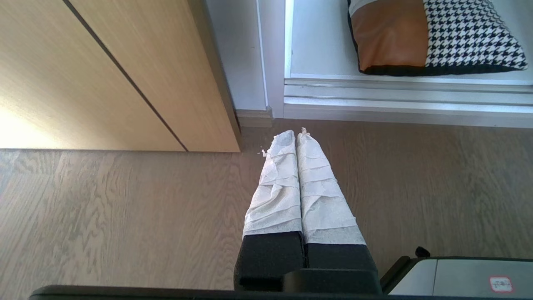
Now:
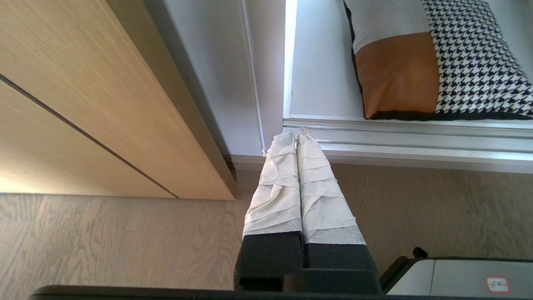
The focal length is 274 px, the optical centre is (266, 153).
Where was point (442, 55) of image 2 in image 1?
[431, 12]
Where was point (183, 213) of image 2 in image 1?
[192, 165]
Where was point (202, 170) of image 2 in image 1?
[211, 107]
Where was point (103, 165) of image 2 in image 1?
[122, 103]
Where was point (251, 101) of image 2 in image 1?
[255, 43]
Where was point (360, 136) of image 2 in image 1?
[356, 92]
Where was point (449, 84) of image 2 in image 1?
[437, 38]
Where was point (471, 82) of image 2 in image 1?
[458, 36]
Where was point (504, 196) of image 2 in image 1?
[490, 147]
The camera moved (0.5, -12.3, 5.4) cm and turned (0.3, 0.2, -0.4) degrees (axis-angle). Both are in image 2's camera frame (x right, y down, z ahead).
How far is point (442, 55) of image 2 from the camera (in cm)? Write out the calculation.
Same point in image 1: (431, 12)
Lens distortion: small
With the camera's turn undone = (431, 12) rotated by (-0.3, -0.2, 0.4) degrees = (430, 15)
Parallax in y = 15 - 55 = -40 px
Pixels from centre = 15 - 153 = -138 px
Depth = (focal length · move down - pixels from centre · move ahead) / parallax = (274 · (-12.3) - (-138) · 5.4) / (-40) = (-3370.2 - (-745.2)) / (-40) = -2625 / (-40) = 65.6 cm
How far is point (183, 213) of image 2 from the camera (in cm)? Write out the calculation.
Same point in image 1: (192, 165)
Lens distortion: small
With the camera's turn undone = (192, 165) rotated by (-0.3, -0.2, 0.4) degrees = (191, 166)
Parallax in y = 166 - 213 = -47 px
Pixels from centre = 166 - 153 = 13 px
Depth = (focal length · move down - pixels from centre · move ahead) / parallax = (274 · (-12.3) - 13 · 5.4) / (-47) = (-3370.2 - 70.2) / (-47) = -3440.4 / (-47) = 73.2 cm
